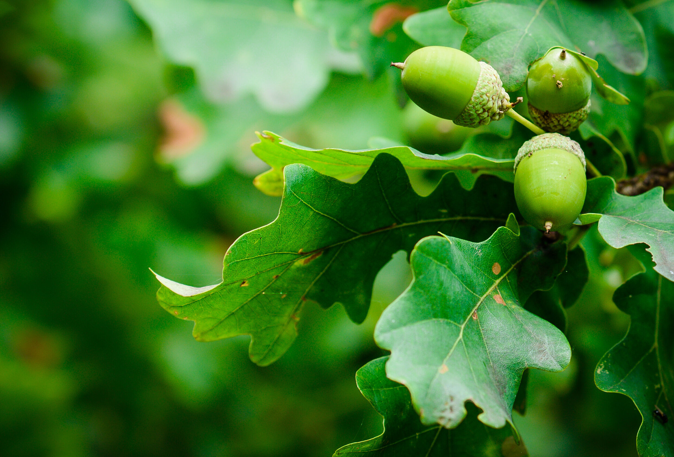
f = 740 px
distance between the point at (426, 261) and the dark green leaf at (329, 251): 4.1 cm.
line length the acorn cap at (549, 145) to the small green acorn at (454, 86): 2.9 cm.
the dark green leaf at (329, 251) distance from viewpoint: 18.9 cm.
